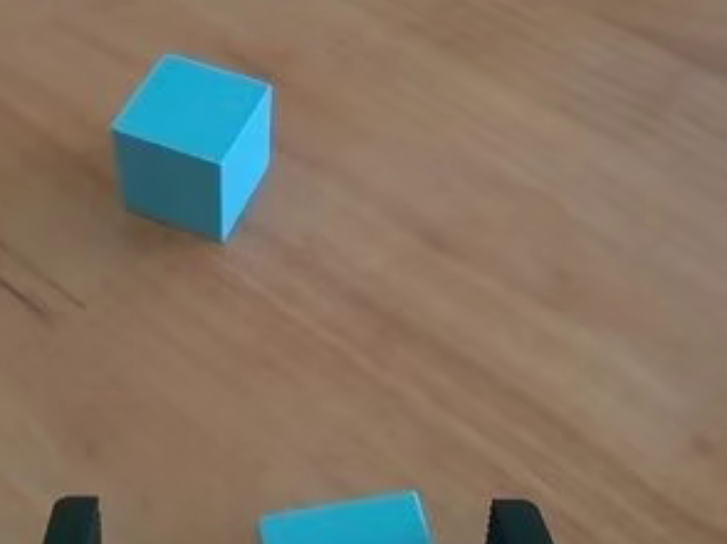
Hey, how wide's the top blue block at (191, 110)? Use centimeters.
Just about 2.9 cm.
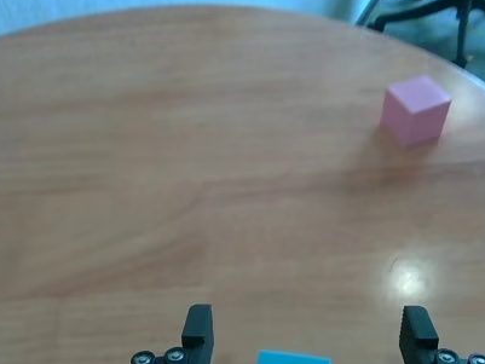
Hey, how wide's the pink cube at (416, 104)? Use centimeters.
Just about 4.6 cm.
